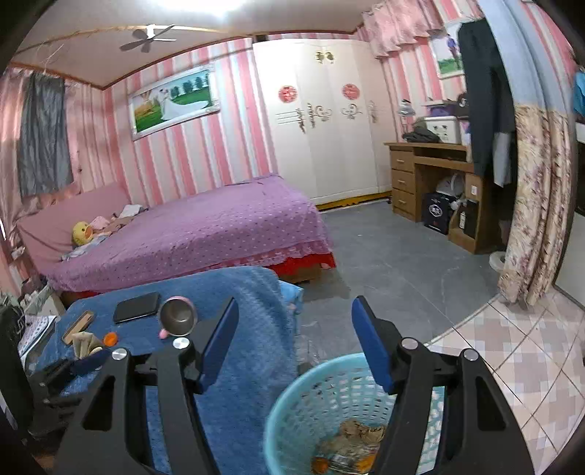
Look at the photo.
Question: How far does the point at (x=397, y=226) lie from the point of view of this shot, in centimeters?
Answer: 186.4 centimeters from the camera.

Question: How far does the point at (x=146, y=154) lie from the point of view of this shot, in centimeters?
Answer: 247.1 centimeters from the camera.

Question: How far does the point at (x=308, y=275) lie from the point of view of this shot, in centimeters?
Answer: 127.1 centimeters from the camera.

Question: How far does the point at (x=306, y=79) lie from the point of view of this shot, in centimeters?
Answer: 204.0 centimeters from the camera.

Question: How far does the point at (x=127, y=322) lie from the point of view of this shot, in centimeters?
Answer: 43.1 centimeters from the camera.

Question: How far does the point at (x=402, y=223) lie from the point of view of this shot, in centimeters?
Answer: 191.3 centimeters from the camera.

